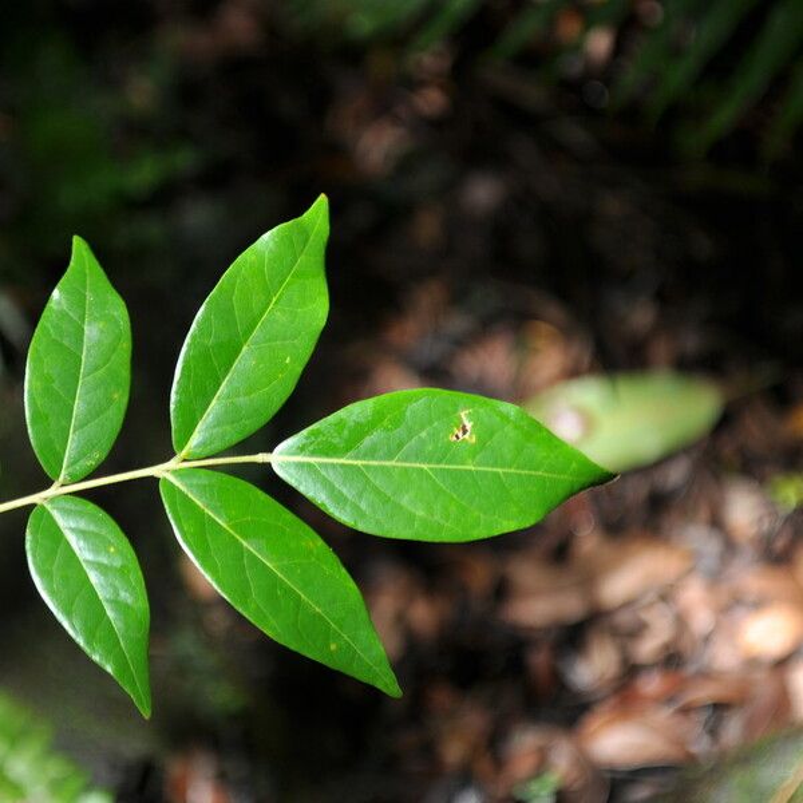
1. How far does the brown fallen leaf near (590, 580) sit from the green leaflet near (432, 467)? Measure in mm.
337 millimeters.
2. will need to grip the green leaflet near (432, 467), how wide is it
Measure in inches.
1.2 inches.
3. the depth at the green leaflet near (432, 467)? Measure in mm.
291 millimeters.
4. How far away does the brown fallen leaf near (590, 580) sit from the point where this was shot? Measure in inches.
24.2 inches.
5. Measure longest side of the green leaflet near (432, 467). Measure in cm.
6.9 centimeters.
